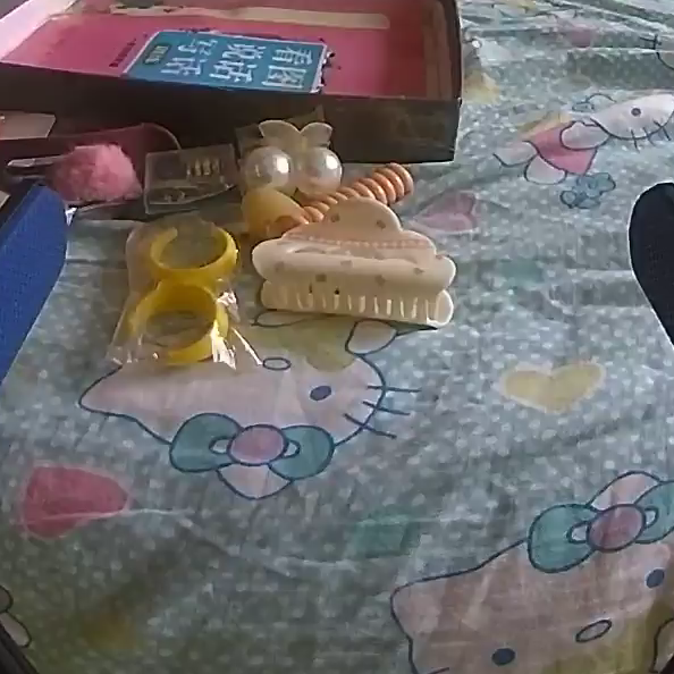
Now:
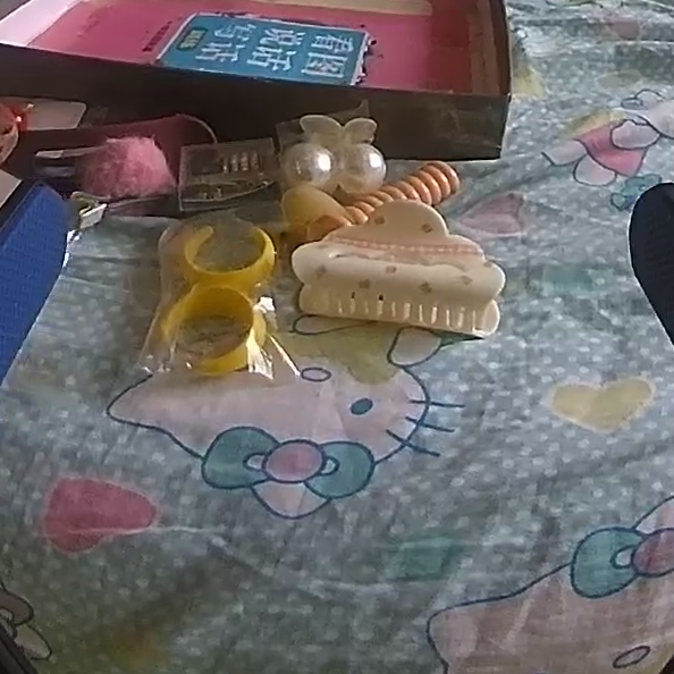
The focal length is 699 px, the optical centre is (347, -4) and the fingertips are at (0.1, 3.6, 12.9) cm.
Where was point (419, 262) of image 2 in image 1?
[373, 256]
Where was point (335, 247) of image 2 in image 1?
[293, 244]
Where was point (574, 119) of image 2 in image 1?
[526, 123]
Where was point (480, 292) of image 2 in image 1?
[431, 282]
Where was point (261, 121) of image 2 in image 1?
[222, 128]
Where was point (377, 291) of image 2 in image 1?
[333, 284]
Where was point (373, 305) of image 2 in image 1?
[330, 299]
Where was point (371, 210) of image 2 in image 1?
[327, 209]
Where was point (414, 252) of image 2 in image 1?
[368, 247]
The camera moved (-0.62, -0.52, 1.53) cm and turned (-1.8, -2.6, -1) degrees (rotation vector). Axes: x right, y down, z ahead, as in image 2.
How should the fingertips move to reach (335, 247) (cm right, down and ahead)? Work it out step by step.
Match in image 1: (293, 244)
Lens distortion: small
Corrected for the turn = (293, 244) rotated by (1.8, 2.6, 1) degrees = (321, 218)
Disparity in y = 218 - 247 = -29 px
Pixels from centre = 218 - (-4) = 222 px
Depth = (focal length * move down - pixels from centre * move ahead) / disparity = (699 * (-0.52) - 222 * 1.53) / (-29) = (-363.48 - 339.66) / (-29) = -703.14 / (-29) = 24.2 cm
Right of the camera: about -0.4 cm
Down from the camera: about 9.1 cm
Offset = (right, down, depth) - fingertips = (-0.4, 9.1, 24.2) - (0.1, 3.6, 12.9) = (-0.5, 5.5, 11.3) cm
Between the fingers? no
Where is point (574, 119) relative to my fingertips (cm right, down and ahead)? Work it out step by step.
Match in image 1: (526, 123)
Lens distortion: too large to triangulate
Depth: about 35.3 cm
Right of the camera: about 12.1 cm
Down from the camera: about 6.5 cm
Offset = (right, down, depth) - fingertips = (12.1, 6.5, 35.3) - (0.1, 3.6, 12.9) = (12.0, 2.9, 22.4) cm
Between the fingers? no
